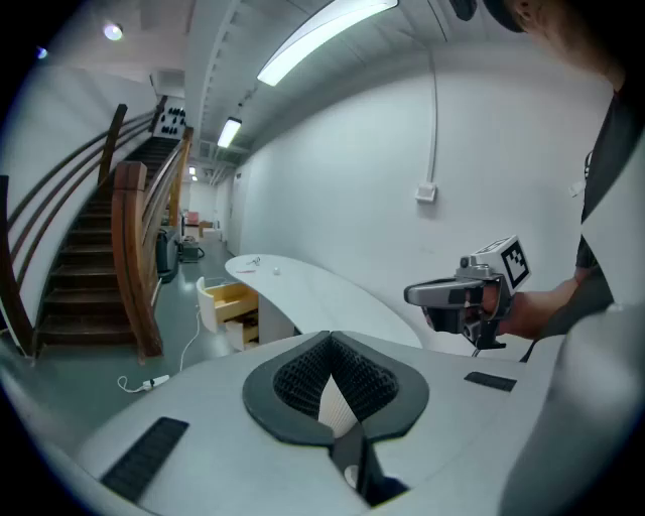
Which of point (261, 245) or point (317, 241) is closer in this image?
point (317, 241)

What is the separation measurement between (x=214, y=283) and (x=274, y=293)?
1877mm

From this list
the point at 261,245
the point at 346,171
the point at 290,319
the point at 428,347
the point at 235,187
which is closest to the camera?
the point at 290,319

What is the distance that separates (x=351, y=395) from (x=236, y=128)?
9.167 ft

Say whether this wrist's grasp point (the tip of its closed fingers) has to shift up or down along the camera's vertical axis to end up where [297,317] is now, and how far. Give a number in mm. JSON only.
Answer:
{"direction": "down", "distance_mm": 168}

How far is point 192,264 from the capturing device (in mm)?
2248

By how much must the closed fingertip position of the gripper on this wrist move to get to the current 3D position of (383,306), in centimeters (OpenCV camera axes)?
(27.8, 19.9, 61.5)

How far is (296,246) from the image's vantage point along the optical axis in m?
1.396

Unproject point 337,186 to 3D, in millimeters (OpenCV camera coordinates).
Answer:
(74, -508, 1042)

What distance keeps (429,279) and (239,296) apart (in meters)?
1.142

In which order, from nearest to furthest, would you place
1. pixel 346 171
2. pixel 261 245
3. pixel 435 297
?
pixel 435 297, pixel 346 171, pixel 261 245

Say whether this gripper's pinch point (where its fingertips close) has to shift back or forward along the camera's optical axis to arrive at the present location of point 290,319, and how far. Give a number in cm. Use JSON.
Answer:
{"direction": "forward", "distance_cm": 40.0}

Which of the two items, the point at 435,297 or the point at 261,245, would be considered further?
the point at 261,245

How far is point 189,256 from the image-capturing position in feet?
7.401

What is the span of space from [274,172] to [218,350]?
6.618ft

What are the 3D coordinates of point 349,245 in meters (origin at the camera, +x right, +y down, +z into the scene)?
(0.146, -0.077, 0.982)

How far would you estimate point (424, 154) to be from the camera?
2.016ft

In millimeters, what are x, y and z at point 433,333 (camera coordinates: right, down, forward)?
(522, 371, 610)

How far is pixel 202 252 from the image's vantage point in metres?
2.726

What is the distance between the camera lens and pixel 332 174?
1073mm

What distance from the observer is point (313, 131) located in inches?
47.98

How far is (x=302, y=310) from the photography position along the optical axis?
1.887 ft

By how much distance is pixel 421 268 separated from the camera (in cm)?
67.0

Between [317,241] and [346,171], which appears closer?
[346,171]

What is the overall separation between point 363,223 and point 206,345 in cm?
153.9

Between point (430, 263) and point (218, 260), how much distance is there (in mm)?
3449

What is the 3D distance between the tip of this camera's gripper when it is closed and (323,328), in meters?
0.437
